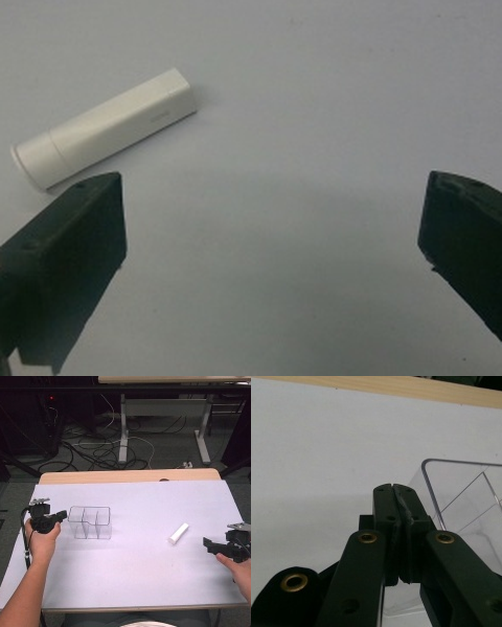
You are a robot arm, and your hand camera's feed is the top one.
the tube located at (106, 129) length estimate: 8.5cm
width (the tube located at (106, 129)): 2.3cm
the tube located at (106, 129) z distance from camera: 17.7cm
